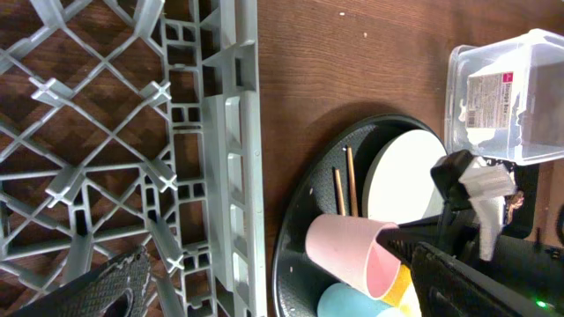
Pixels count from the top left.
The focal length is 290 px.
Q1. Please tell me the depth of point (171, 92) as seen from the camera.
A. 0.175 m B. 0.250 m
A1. B. 0.250 m

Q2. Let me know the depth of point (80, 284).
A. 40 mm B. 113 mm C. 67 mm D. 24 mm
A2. C. 67 mm

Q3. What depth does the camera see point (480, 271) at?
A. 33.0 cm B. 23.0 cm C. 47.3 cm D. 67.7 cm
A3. B. 23.0 cm

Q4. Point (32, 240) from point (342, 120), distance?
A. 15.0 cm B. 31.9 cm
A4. B. 31.9 cm

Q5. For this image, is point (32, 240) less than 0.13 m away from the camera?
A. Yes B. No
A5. B. No

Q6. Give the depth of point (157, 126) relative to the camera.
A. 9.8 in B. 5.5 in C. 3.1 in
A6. A. 9.8 in

